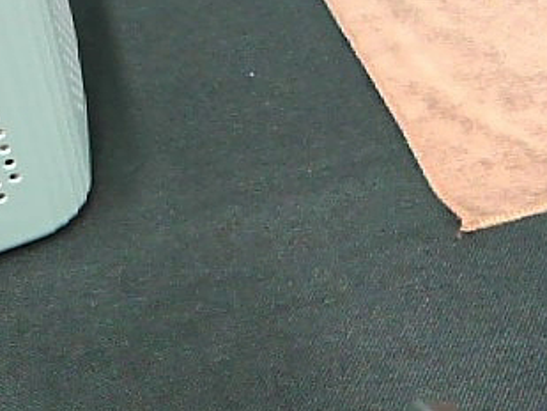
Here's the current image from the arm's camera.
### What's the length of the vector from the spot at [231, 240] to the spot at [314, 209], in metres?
I get 0.049 metres.

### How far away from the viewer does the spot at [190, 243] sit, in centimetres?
It's about 46.9 centimetres away.

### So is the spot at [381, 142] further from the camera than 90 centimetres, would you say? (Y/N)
N

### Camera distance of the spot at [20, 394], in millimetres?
Approximately 409 millimetres.

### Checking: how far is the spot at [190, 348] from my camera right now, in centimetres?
Roughly 42.4 centimetres from the viewpoint.

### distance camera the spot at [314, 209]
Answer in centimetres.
Depth: 48.2 centimetres.

